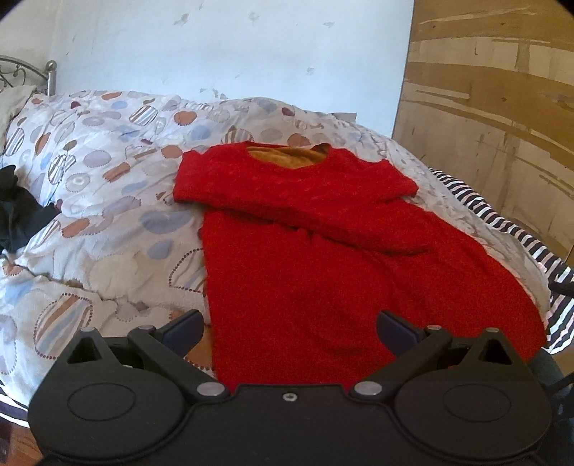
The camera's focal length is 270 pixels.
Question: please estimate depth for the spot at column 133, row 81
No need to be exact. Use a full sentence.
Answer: In this image, the depth of the spot at column 133, row 81 is roughly 115 cm.

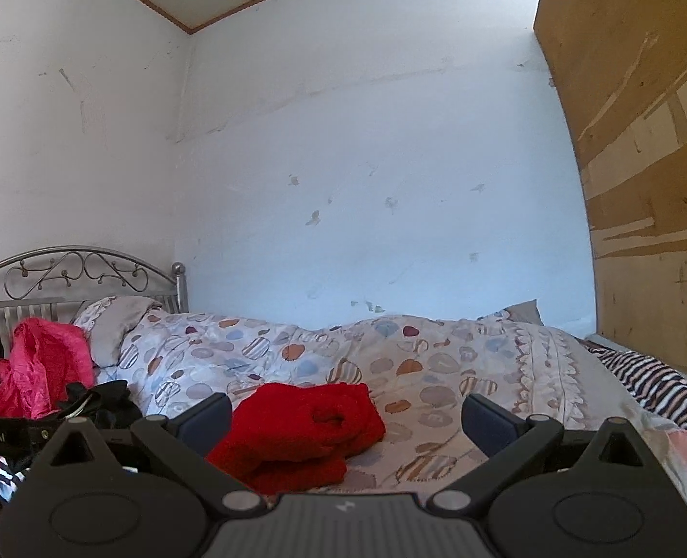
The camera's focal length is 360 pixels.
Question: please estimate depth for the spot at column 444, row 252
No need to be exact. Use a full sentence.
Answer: In this image, the depth of the spot at column 444, row 252 is roughly 166 cm.

